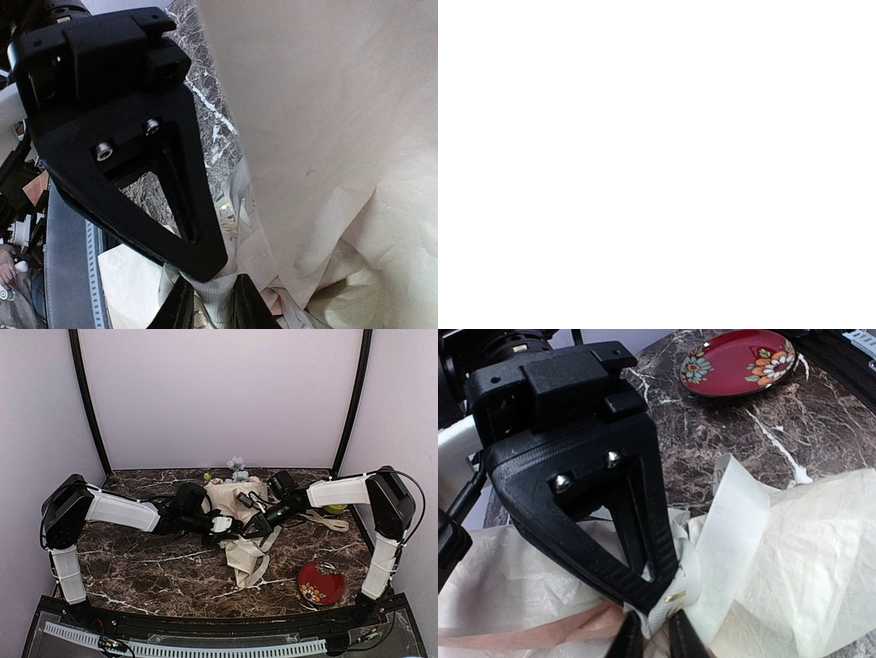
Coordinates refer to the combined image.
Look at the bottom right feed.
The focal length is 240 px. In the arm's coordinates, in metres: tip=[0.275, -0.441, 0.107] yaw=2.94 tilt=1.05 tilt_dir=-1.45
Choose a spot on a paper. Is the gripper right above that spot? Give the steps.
Paper: at (828, 548)
Where the gripper would land: (713, 617)
Gap right in the picture: about 0.076 m
Gap up in the picture: about 0.018 m
Picture right, in the arm's axes = (cos(yaw), sin(yaw)) = (cos(2.94), sin(2.94)) = (-0.980, 0.200)
Picture up, in the arm's axes = (-sin(yaw), cos(yaw)) = (-0.200, -0.980)
Move = gap right * picture right + gap up * picture up = 0.076 * (-0.980, 0.200) + 0.018 * (-0.200, -0.980) = (-0.078, -0.002) m
Target = tip + move = (0.275, -0.441) + (-0.078, -0.002) = (0.197, -0.443) m
Distance to move = sqrt((-0.078)^2 + (-0.002)^2) = 0.078 m
Lined up (within 0.02 m)? 0.078 >= 0.02, so no
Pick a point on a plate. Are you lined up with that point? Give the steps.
Plate: at (739, 360)
Where the gripper would land: (713, 617)
Gap right in the picture: about 0.090 m
Gap up in the picture: about 0.289 m
Picture right, in the arm's axes = (cos(yaw), sin(yaw)) = (cos(2.94), sin(2.94)) = (-0.980, 0.200)
Picture up, in the arm's axes = (-sin(yaw), cos(yaw)) = (-0.200, -0.980)
Move = gap right * picture right + gap up * picture up = 0.090 * (-0.980, 0.200) + 0.289 * (-0.200, -0.980) = (-0.146, -0.265) m
Target = tip + move = (0.275, -0.441) + (-0.146, -0.265) = (0.129, -0.706) m
Distance to move = sqrt((-0.146)^2 + (-0.265)^2) = 0.303 m
Lined up (within 0.02 m)? 0.303 >= 0.02, so no
